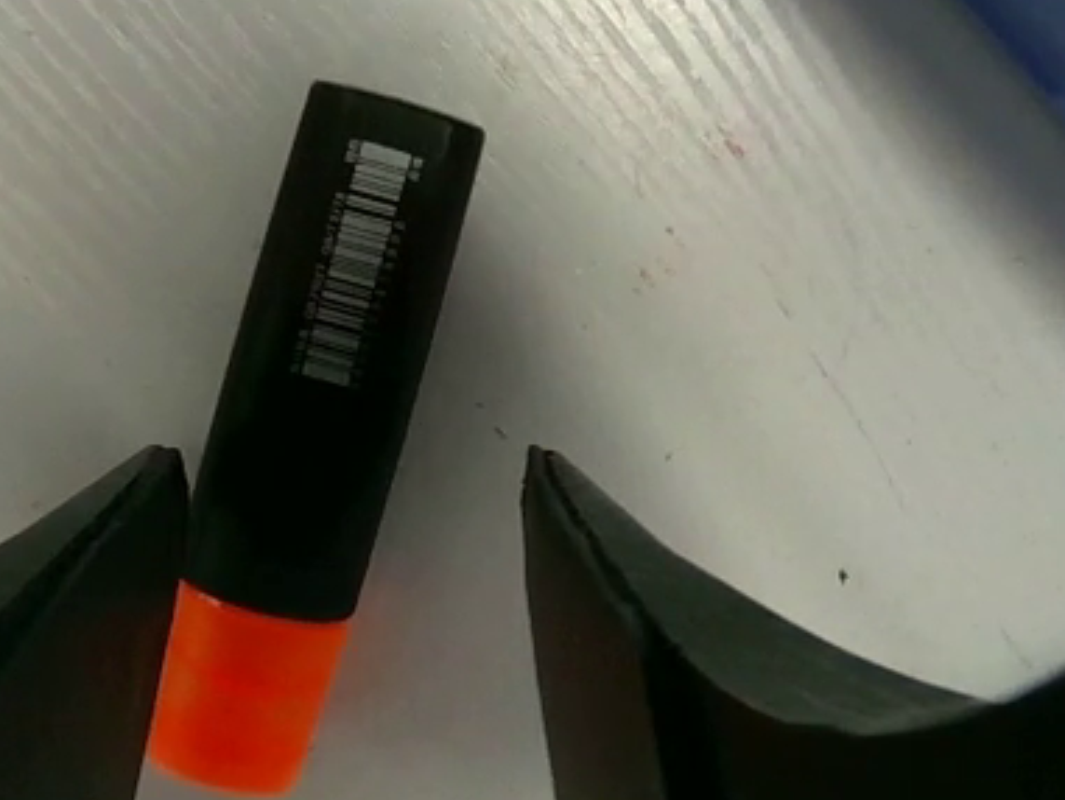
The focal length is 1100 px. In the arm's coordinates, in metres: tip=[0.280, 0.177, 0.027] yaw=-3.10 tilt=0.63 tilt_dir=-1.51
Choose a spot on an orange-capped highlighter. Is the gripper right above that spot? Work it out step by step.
Orange-capped highlighter: pixel (331, 362)
Going straight down, the gripper lands at: (352, 468)
Gap right in the picture ≈ -0.002 m
Gap up in the picture ≈ 0.015 m
Picture right, in the arm's axes = (cos(yaw), sin(yaw)) = (cos(-3.10), sin(-3.10)) = (-0.999, -0.042)
Picture up, in the arm's axes = (-sin(yaw), cos(yaw)) = (0.042, -0.999)
Move = gap right × picture right + gap up × picture up = -0.002 × (-0.999, -0.042) + 0.015 × (0.042, -0.999) = (0.003, -0.015) m
Goal = tip + move = (0.280, 0.177) + (0.003, -0.015) = (0.283, 0.162) m
Distance to move = √(0.003² + (-0.015)²) = 0.015 m
Lined up (within 0.02 m)? 0.015 < 0.02, so yes
